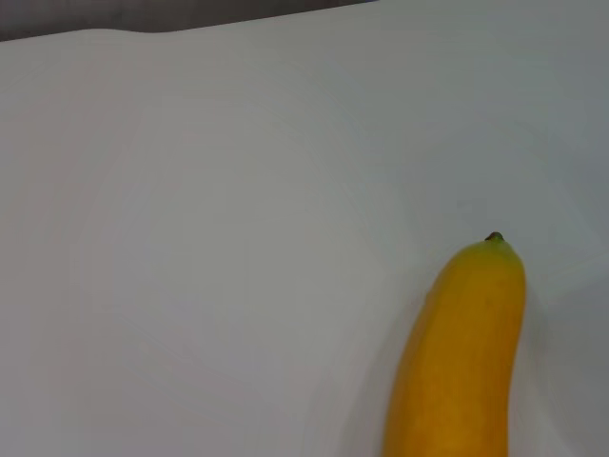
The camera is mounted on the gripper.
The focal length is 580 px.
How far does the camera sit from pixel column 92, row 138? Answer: 33.0 centimetres
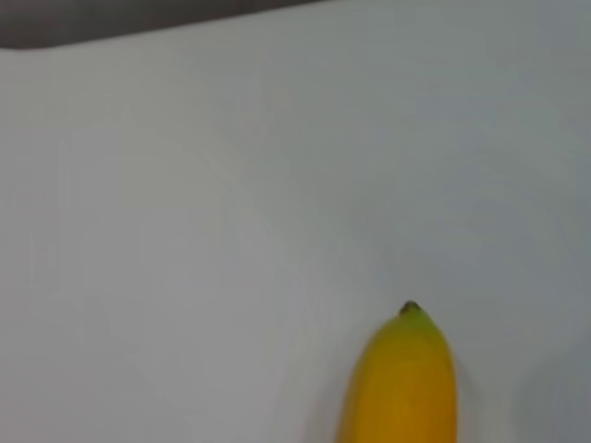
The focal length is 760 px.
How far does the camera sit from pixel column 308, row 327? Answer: 31.1 centimetres
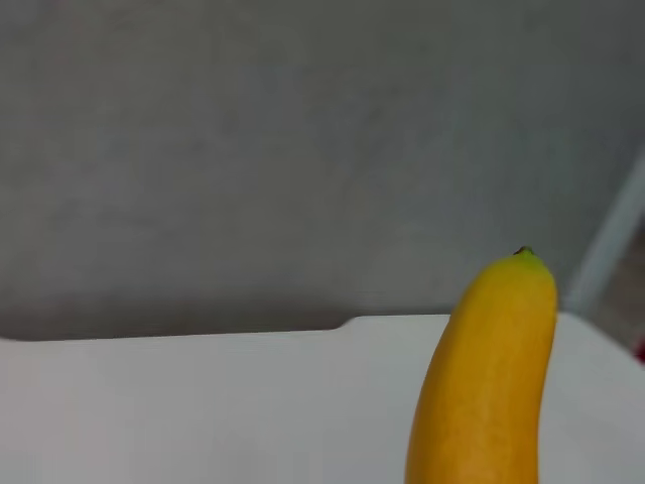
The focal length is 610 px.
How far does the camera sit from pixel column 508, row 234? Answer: 63.6 centimetres
